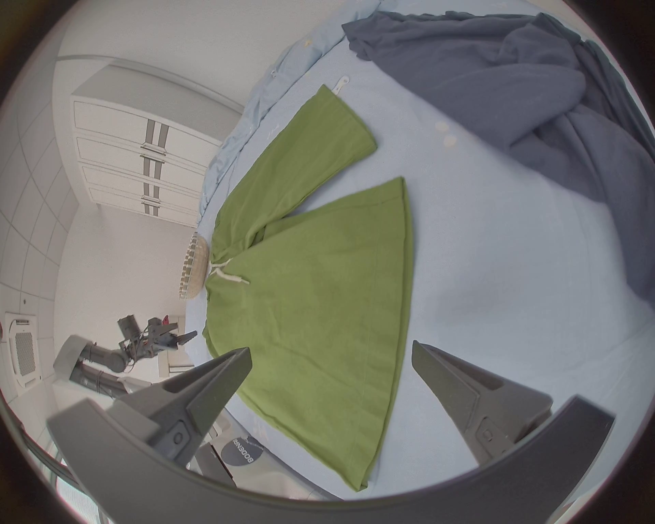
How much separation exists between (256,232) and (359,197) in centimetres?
15.9

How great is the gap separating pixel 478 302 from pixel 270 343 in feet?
0.727

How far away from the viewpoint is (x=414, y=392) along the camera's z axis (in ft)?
0.306

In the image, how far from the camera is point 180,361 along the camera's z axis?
237.8 centimetres

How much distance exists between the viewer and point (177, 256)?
7.628ft

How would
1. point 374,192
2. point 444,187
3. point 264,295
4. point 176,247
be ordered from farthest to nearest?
point 176,247, point 264,295, point 374,192, point 444,187

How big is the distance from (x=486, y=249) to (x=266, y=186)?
1.063 ft

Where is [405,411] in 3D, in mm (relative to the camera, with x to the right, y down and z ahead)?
(54, 101, 93)

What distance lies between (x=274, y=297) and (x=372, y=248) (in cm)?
14.3

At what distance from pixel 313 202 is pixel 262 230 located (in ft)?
0.291

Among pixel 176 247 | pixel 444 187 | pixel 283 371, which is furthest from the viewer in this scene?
pixel 176 247

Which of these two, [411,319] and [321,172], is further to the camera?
[321,172]

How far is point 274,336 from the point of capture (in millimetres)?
207

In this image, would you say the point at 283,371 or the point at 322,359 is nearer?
the point at 322,359

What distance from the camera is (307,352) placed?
16.5cm

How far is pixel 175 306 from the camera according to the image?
245.8 cm

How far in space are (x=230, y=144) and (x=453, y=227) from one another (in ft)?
2.991

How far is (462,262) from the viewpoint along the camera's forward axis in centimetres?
9.1

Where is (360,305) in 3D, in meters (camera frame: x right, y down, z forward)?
(0.026, 0.033, 0.135)

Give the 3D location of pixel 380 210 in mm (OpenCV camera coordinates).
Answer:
(43, -42, 137)

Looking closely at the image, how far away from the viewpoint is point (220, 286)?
33.8 centimetres

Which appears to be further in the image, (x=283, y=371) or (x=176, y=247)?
(x=176, y=247)

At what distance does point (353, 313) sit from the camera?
0.138 m
